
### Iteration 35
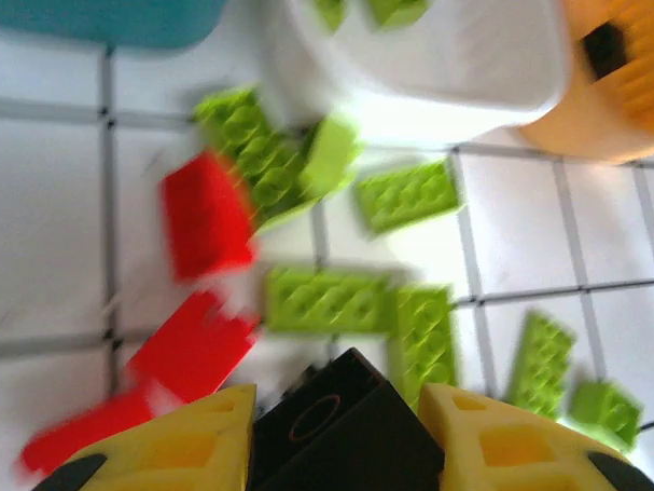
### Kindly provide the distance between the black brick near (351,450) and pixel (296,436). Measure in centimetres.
1.1


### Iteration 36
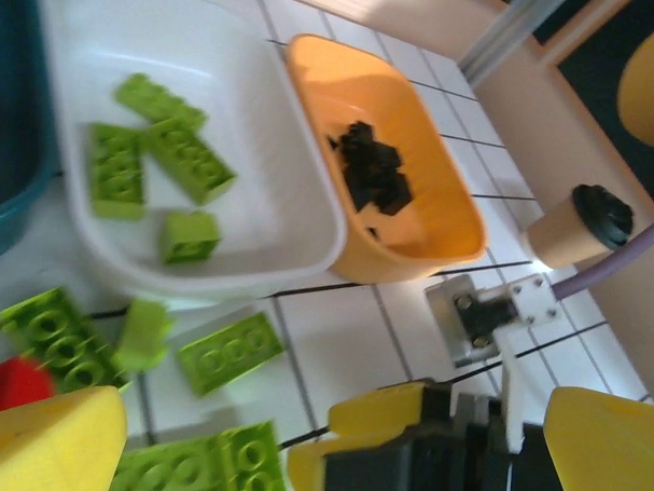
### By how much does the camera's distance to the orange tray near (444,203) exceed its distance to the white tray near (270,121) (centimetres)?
7.0

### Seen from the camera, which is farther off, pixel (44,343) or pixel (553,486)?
pixel (44,343)

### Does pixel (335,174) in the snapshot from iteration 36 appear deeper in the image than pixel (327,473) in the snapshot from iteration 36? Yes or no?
Yes.

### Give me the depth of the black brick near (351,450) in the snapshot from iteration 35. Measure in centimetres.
6.1


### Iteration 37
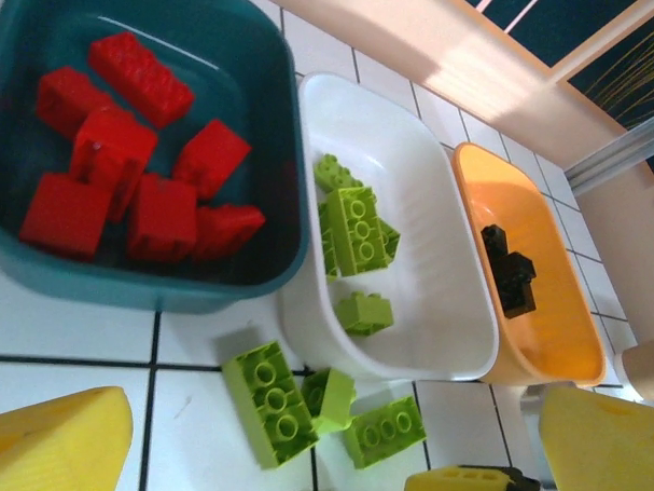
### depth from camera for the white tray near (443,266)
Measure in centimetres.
36.8

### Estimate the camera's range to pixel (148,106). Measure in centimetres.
28.9

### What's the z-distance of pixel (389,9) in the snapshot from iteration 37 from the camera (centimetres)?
49.8

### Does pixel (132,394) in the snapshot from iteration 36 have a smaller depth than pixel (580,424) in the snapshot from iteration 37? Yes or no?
No.

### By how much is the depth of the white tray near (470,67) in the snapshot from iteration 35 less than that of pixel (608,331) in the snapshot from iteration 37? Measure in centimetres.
30.5

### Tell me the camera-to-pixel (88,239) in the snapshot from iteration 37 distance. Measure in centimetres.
20.8

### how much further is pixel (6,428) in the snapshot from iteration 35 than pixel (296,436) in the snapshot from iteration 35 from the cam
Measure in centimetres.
8.8

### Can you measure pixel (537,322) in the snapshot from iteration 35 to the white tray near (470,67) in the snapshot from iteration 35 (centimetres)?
17.2

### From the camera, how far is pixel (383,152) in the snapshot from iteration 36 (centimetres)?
37.6

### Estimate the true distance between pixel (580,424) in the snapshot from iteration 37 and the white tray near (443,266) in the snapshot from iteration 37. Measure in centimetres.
29.3

